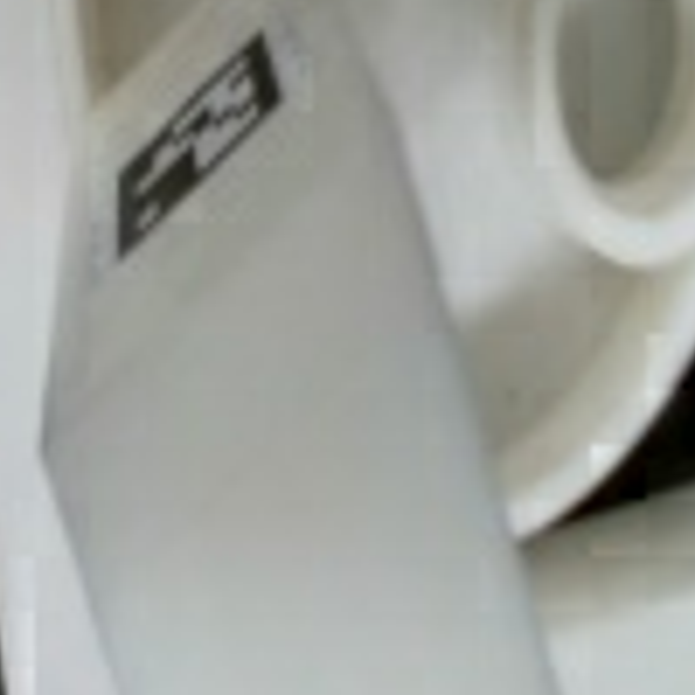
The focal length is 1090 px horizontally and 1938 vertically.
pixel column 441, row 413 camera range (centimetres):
10
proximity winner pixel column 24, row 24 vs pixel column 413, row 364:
pixel column 413, row 364
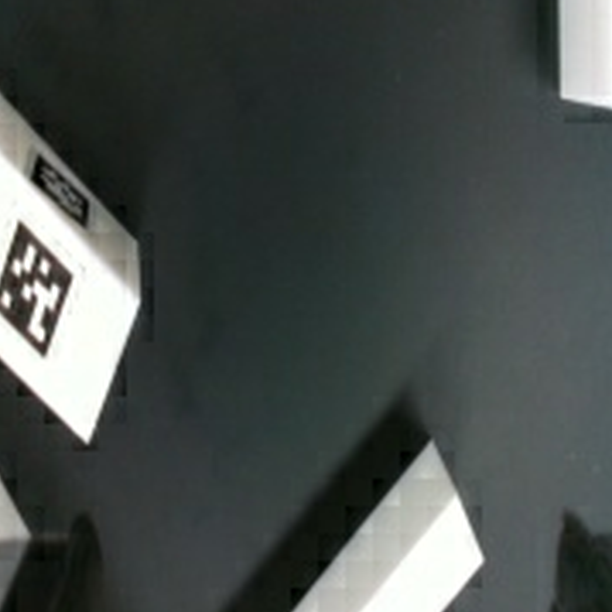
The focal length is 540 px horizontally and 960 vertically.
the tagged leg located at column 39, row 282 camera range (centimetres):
18
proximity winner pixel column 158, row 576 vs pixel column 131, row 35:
pixel column 131, row 35
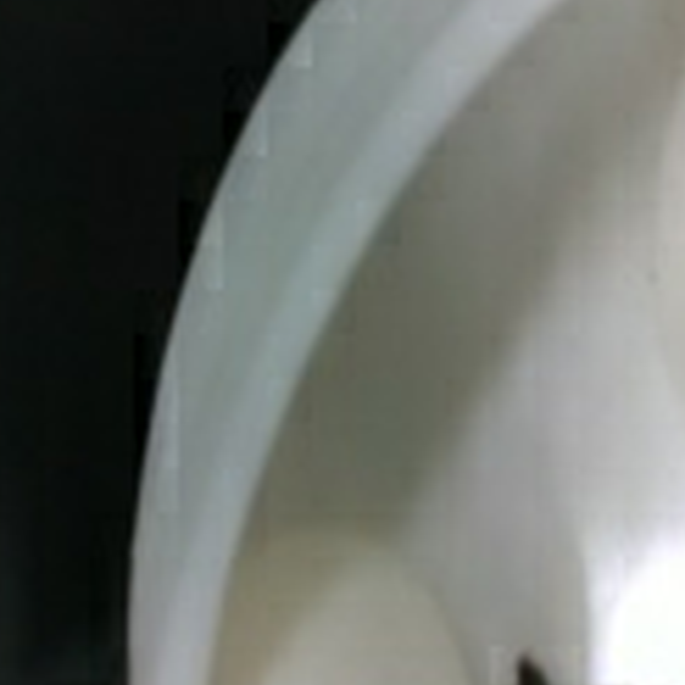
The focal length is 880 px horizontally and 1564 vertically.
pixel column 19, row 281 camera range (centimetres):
10
